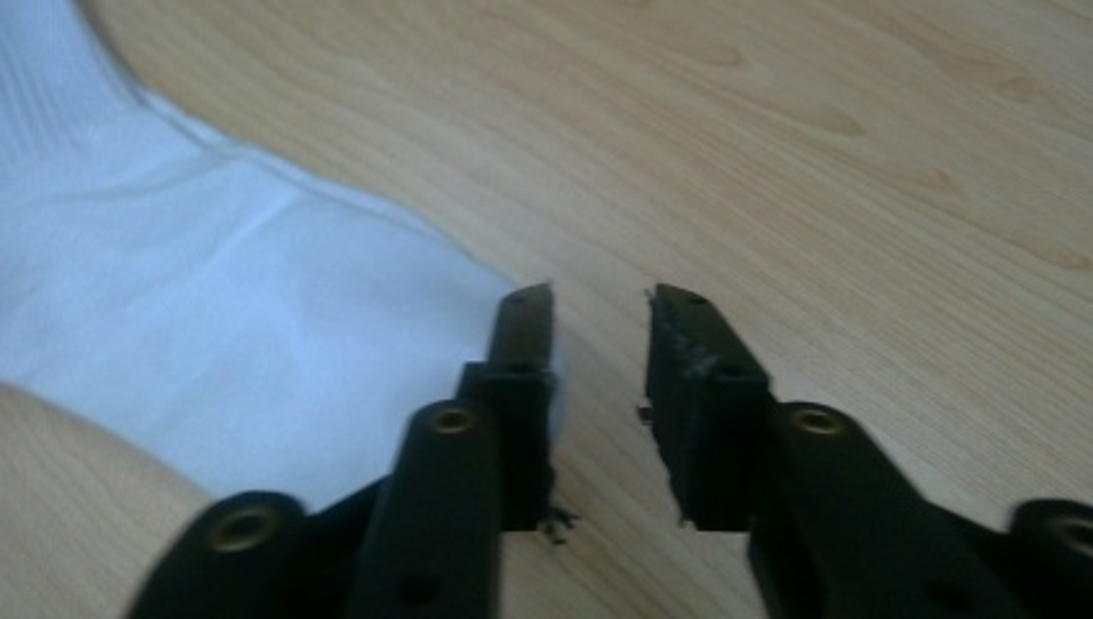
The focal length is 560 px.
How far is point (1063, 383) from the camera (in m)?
0.170
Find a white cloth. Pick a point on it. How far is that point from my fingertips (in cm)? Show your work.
Where the fingertips would meet: at (589, 341), depth ≈ 11.2 cm
White cloth: at (243, 313), depth ≈ 15.7 cm
Ahead = object depth - fingertip depth = 15.7 - 11.2 = 4.5 cm
Right of the fingertips ≈ -9.4 cm
Down from the fingertips ≈ -0.5 cm
Distance = √(ahead² + right² + down²) = √(4.5² + (-9.4)² + (-0.5)²) = 10.4 cm
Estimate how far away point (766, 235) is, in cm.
18.2
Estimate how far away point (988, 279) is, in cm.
18.2
